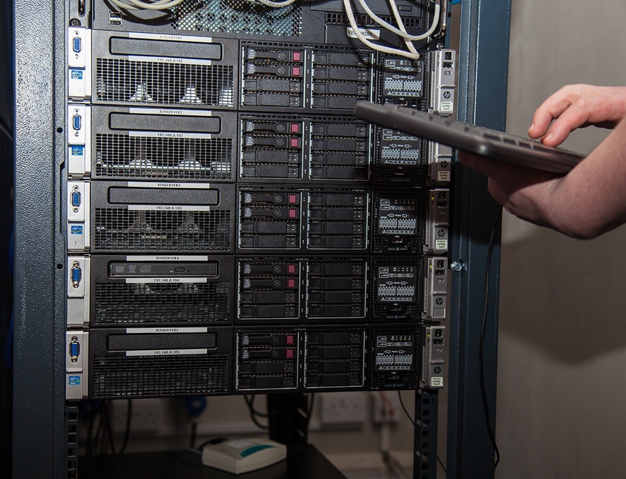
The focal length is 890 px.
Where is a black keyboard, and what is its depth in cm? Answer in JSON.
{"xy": [471, 137], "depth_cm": 83.8}
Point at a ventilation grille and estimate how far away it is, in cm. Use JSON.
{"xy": [162, 157], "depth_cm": 112.0}
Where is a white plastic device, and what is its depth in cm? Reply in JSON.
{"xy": [243, 454], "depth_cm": 126.6}
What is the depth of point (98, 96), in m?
1.102
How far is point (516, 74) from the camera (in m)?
1.516
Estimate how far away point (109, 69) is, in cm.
110.4
